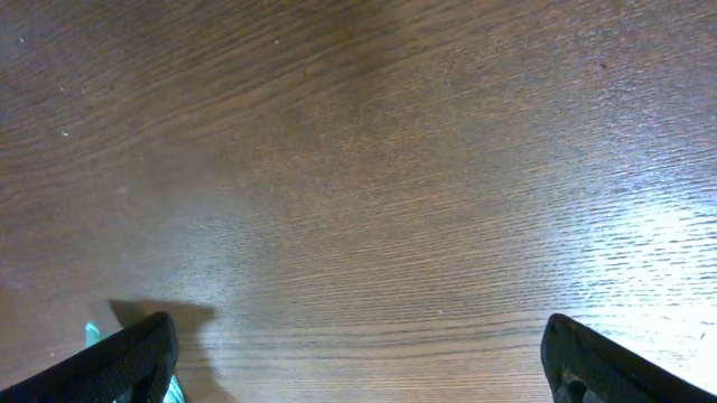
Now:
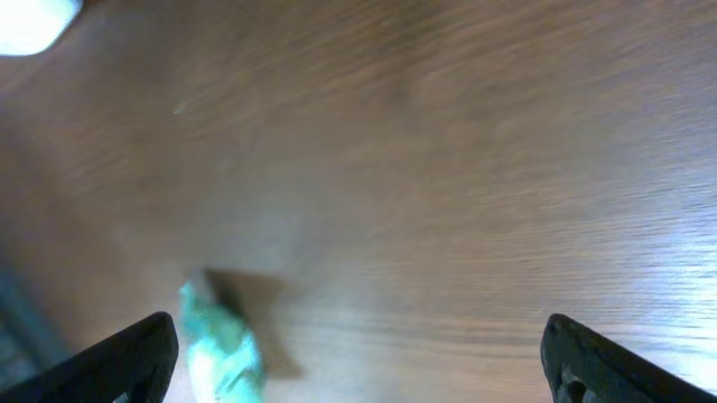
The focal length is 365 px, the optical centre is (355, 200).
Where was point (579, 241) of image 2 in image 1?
[470, 241]
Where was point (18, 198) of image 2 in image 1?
out of view
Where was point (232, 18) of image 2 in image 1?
[118, 36]
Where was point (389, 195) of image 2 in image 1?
[296, 210]
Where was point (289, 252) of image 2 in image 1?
[202, 275]
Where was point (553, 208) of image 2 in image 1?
[445, 213]
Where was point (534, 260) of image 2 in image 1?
[434, 262]
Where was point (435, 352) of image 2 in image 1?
[356, 359]
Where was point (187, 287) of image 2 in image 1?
[93, 322]
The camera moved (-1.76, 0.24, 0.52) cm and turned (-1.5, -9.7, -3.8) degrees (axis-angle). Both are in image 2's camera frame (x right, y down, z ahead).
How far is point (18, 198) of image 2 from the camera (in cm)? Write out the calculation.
Match in image 1: out of view, so can't triangulate
Depth by eye ≈ 42.0 cm
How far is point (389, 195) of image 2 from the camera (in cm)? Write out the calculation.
Match in image 1: (296, 210)
Lens distortion: small
Without the rotation = (296, 210) rotated by (1.5, 9.7, 3.8) degrees = (358, 199)
Disparity in x = 358 − 389 = -31 px
Pixels from centre = 358 − 355 = 3 px
Depth = (focal length × move right − pixels from centre × move ahead) / disparity = (365 × (-1.76) − 3 × 0.52) / (-31) = (-642.4 − 1.56) / (-31) = -643.96 / (-31) = 20.8 cm
